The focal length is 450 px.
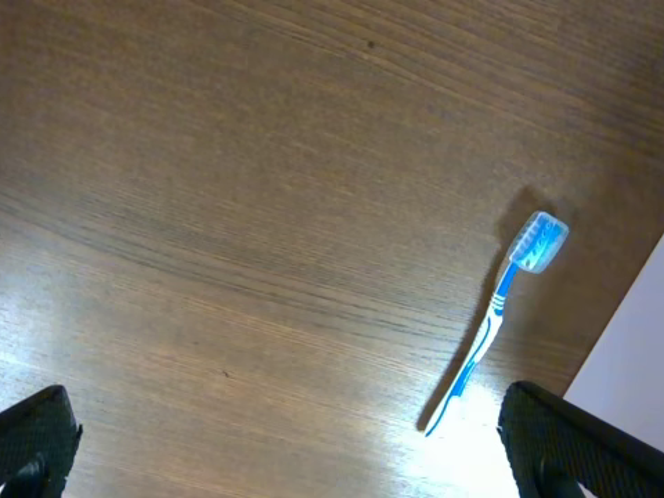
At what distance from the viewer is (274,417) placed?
0.337m

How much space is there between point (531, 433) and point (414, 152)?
0.215 meters

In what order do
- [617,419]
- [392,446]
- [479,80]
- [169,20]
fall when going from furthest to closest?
[392,446] → [617,419] → [479,80] → [169,20]

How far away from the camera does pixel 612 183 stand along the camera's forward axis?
0.965ft

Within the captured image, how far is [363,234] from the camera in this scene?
11.62 inches

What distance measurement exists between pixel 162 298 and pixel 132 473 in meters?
0.161

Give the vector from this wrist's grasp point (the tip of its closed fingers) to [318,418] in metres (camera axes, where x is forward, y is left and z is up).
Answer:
(0.244, 0.001, -0.094)

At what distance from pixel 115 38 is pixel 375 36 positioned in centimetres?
15.0

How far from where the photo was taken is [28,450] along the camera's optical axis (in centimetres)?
7.4

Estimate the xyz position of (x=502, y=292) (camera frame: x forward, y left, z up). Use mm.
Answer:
(304, -111, -29)

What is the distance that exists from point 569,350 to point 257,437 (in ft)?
0.777

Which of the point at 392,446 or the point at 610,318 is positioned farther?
the point at 392,446

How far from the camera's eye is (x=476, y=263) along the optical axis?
1.004ft

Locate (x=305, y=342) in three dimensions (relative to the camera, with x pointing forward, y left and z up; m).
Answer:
(0.318, 0.020, -0.066)

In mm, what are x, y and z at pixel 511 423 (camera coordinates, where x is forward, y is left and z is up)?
(96, -37, -36)

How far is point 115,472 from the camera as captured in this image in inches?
13.62

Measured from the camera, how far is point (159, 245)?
289 mm

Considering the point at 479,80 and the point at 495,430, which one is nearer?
the point at 479,80

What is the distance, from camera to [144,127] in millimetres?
265

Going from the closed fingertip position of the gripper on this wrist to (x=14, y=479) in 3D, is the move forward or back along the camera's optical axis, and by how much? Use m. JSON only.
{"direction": "back", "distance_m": 0.021}

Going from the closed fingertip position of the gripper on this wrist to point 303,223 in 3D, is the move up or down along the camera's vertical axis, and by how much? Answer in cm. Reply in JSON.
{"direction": "up", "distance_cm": 5.0}

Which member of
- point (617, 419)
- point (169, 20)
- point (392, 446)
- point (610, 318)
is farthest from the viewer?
point (392, 446)

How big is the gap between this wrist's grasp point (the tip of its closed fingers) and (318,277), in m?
0.209

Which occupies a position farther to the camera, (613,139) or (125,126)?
(613,139)

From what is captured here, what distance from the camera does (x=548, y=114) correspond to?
0.278 metres

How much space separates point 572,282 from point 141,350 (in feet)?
0.990

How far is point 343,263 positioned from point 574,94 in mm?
170
